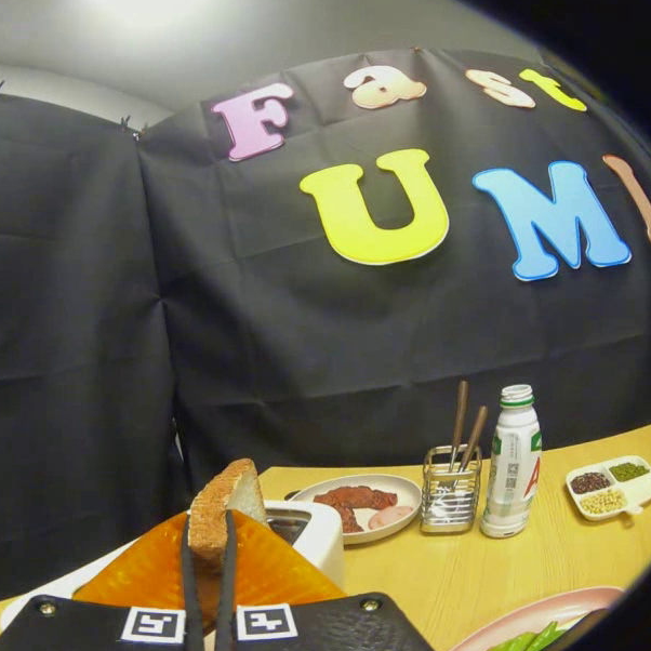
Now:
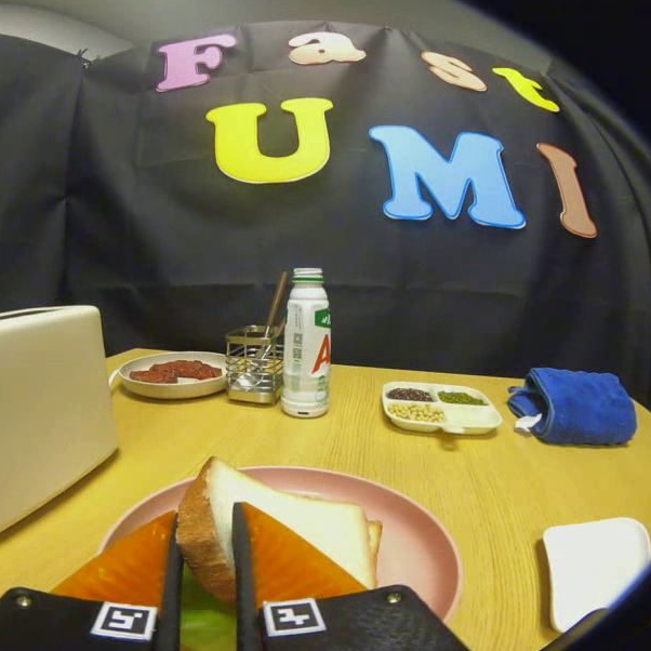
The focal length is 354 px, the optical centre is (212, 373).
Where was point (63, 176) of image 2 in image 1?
[152, 274]
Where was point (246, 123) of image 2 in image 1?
[347, 191]
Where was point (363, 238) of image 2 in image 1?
[502, 310]
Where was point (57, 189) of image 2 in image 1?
[151, 290]
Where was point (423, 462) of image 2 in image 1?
[614, 549]
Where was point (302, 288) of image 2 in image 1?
[513, 414]
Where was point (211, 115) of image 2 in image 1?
[305, 185]
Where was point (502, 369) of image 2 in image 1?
[638, 417]
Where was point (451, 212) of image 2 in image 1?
[573, 260]
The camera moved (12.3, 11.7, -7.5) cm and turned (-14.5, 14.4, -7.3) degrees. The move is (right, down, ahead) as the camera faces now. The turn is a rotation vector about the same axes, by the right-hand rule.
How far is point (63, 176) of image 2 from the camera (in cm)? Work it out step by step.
Match in image 1: (152, 274)
Lens distortion: too large to triangulate
Estimated depth: about 82.6 cm
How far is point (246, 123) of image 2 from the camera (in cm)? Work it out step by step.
Match in image 1: (347, 191)
Lens distortion: too large to triangulate
Estimated depth: about 64.8 cm
